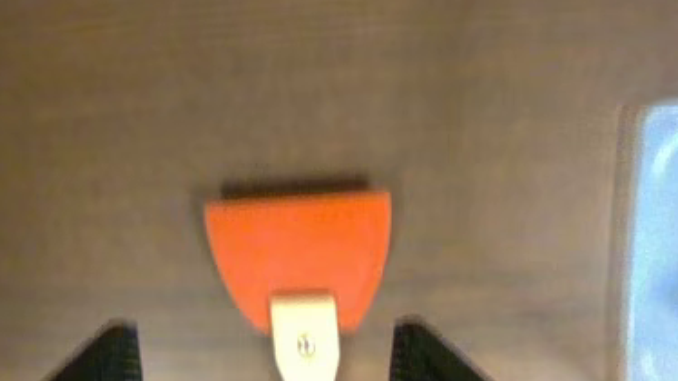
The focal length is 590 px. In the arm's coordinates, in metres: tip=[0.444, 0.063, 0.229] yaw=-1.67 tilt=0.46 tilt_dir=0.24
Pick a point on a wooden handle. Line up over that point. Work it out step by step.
Wooden handle: at (307, 340)
Where the gripper would land: (336, 196)
Gap right in the image ≈ -0.014 m
Gap up in the image ≈ -0.080 m
Image right, in the arm's axes = (cos(yaw), sin(yaw)) = (cos(-1.67), sin(-1.67)) = (-0.099, -0.995)
Image up, in the arm's axes = (-sin(yaw), cos(yaw)) = (0.995, -0.099)
Move = gap right · image right + gap up · image up = -0.014 · (-0.099, -0.995) + (-0.080) · (0.995, -0.099) = (-0.078, 0.022) m
Target = tip + move = (0.444, 0.063) + (-0.078, 0.022) = (0.366, 0.085) m
Length of the move = √((-0.078)² + 0.022²) = 0.081 m
Already lined up (within 0.02 m)? 0.081 ≥ 0.02, so no
